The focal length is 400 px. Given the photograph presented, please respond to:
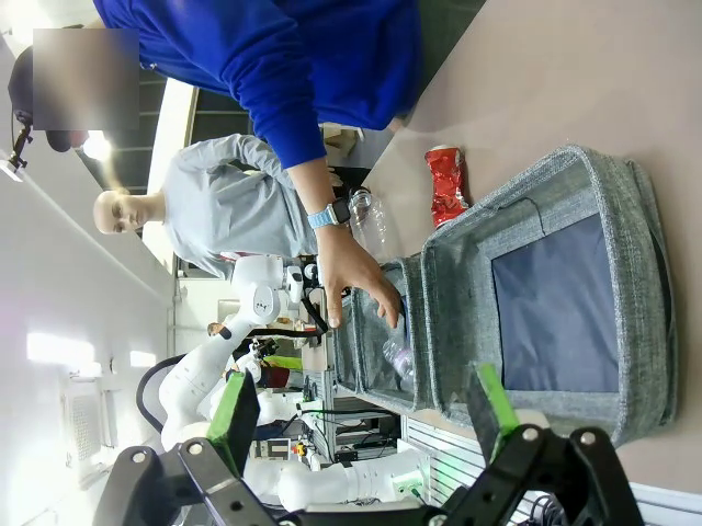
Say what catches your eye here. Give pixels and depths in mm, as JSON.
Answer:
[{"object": "red can", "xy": [444, 184], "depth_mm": 543}]

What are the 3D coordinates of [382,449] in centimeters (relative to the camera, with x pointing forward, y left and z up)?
(222.5, -18.6, -108.1)

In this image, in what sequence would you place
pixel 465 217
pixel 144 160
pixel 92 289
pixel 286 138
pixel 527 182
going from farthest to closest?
pixel 144 160
pixel 92 289
pixel 286 138
pixel 465 217
pixel 527 182

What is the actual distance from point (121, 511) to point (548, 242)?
403mm

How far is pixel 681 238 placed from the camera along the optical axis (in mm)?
224

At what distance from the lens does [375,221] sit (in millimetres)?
959

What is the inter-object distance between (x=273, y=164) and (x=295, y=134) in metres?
0.71

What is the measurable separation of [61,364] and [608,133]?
2.97 m

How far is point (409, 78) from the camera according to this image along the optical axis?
651 millimetres

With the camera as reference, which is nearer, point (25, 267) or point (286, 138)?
point (286, 138)

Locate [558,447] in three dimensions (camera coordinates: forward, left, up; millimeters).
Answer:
(100, -63, -53)

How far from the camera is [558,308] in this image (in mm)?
358

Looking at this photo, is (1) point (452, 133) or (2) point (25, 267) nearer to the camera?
(1) point (452, 133)

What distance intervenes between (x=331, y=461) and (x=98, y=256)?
247.0 cm

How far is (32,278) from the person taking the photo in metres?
1.86

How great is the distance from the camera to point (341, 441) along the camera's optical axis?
7.793 feet

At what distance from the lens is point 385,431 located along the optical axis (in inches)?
95.05

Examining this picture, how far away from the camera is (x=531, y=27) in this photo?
1.207 feet
